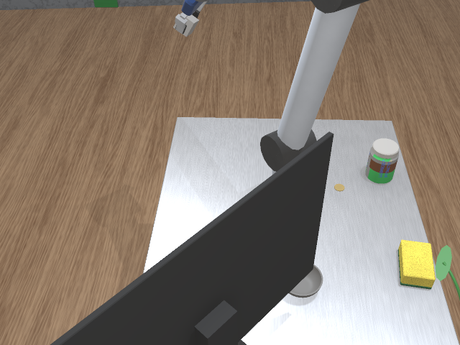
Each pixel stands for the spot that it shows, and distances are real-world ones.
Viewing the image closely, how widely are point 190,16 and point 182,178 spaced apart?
41.4 cm

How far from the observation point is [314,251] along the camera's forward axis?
33.93 inches

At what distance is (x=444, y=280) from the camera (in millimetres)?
1767

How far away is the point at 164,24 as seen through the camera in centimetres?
324.5

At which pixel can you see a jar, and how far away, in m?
(382, 161), 1.188 m

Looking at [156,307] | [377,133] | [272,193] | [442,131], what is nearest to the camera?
[156,307]

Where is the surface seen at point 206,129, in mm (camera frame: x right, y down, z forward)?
(-66, -123, 1418)

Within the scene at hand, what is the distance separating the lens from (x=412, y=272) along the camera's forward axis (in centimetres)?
100.6

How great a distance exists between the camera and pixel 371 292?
1.01m

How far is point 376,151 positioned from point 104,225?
119.1 centimetres

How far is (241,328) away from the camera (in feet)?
2.57

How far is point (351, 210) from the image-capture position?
1178 mm

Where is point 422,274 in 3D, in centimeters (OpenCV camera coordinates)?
(38.3, 20.3, 100.0)

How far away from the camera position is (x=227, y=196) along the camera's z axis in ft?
4.00

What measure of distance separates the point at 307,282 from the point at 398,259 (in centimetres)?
21.0

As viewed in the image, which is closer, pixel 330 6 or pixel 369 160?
pixel 330 6

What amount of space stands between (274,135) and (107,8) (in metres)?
2.75

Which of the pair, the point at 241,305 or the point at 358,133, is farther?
the point at 358,133
